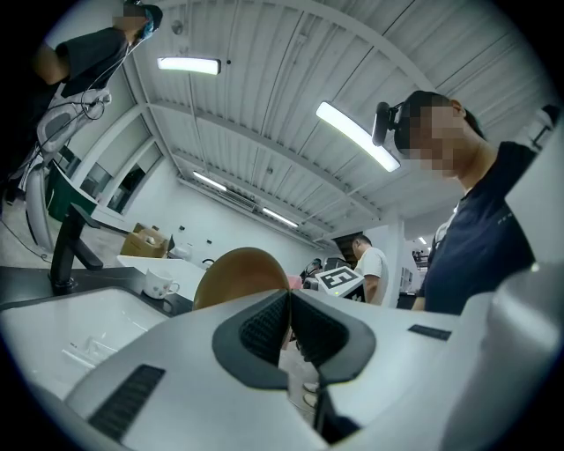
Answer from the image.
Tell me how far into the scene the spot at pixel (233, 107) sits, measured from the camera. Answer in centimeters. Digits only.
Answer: 159.7
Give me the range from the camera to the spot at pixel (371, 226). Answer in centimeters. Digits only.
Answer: 258.4
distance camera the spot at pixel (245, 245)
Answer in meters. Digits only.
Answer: 4.367
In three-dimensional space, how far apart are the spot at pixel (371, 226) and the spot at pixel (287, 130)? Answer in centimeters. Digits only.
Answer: 251.0
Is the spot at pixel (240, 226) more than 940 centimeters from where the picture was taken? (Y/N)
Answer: N
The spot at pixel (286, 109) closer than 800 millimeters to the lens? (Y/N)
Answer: N
